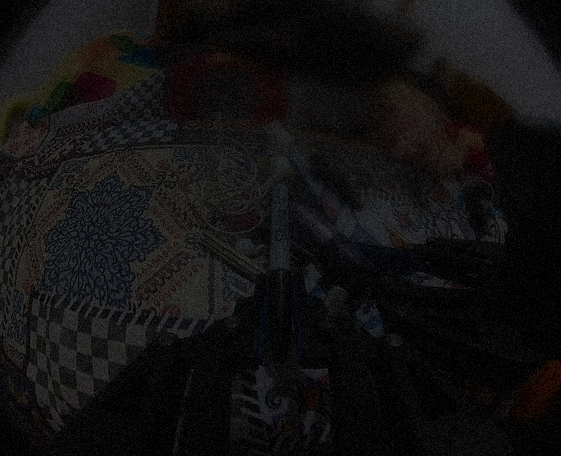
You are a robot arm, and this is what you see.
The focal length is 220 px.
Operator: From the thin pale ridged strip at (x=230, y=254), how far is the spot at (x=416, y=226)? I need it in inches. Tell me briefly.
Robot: ~7.8 inches
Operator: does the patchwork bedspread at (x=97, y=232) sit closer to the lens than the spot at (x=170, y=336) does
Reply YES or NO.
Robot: NO
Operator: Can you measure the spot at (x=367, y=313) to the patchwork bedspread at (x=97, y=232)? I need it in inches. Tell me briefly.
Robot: Roughly 8.7 inches in a straight line.
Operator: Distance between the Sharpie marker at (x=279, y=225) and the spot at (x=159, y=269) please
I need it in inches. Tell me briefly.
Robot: Approximately 3.4 inches.
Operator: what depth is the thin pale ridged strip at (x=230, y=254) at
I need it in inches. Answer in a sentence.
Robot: That's 5.7 inches.
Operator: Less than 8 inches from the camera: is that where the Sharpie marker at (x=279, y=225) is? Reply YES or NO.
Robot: YES
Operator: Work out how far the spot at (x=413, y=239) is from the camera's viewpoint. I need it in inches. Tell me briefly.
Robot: Estimated at 7.7 inches.
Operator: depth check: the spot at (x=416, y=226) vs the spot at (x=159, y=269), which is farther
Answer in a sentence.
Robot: My answer is the spot at (x=416, y=226).
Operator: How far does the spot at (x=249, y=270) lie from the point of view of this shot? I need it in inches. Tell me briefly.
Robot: Depth: 5.5 inches.
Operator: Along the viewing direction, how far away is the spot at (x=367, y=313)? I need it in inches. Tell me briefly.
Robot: Maybe 5.6 inches.
